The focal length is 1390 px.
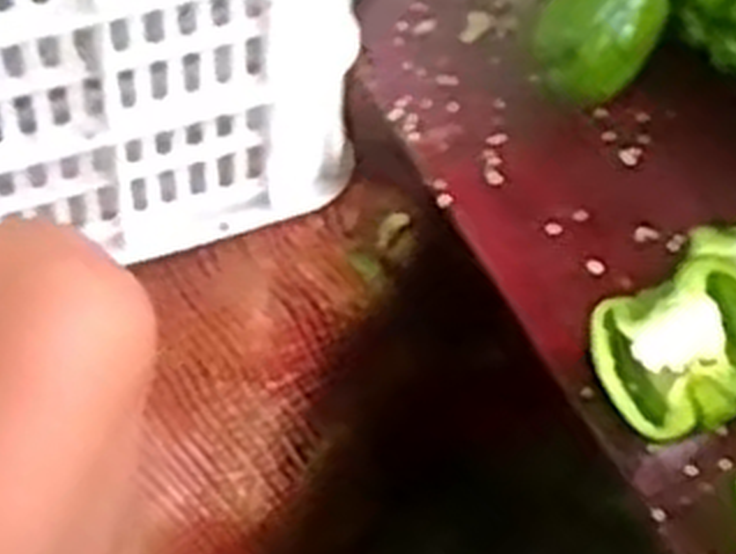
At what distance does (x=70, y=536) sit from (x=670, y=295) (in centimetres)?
29.9

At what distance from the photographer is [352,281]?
0.758 meters

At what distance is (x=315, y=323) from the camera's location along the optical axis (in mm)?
755

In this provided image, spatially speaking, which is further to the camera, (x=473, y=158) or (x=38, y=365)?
(x=473, y=158)

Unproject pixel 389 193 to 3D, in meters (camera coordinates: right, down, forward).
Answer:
(0.012, -0.045, 0.758)

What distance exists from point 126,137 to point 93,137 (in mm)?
15

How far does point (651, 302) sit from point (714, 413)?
5.8 cm

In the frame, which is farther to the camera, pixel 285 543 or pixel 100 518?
pixel 285 543

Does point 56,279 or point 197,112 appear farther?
point 197,112

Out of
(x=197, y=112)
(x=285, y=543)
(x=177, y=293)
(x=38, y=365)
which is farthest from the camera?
(x=285, y=543)

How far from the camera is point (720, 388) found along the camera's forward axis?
0.623m

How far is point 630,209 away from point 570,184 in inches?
1.30

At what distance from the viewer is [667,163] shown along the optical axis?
0.718 meters

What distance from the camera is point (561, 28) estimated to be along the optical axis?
2.307 feet

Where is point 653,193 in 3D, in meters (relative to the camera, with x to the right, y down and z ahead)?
(0.144, -0.042, 0.710)

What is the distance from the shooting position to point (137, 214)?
2.369 feet

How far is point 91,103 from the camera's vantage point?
64.3 cm

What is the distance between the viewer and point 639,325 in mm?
640

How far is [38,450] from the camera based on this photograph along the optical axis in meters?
0.470

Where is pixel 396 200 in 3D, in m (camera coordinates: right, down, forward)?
(0.016, -0.041, 0.758)

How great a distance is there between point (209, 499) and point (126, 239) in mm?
148

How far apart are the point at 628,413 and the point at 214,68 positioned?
9.87 inches

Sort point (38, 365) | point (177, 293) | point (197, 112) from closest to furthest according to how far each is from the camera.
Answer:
point (38, 365) → point (197, 112) → point (177, 293)
